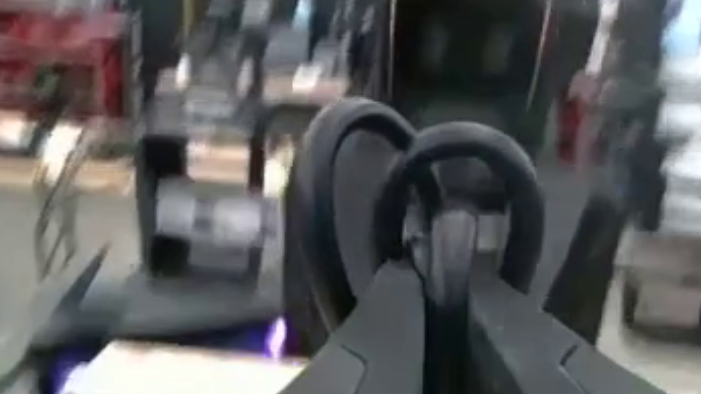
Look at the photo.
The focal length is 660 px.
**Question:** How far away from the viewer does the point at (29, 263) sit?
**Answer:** Estimated at 3249mm.

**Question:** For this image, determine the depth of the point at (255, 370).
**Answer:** Approximately 745mm.

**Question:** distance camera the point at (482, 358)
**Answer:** Roughly 81mm.

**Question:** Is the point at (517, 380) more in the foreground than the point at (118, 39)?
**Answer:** yes

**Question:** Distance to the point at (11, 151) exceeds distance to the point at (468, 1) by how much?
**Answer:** Just about 1743mm.

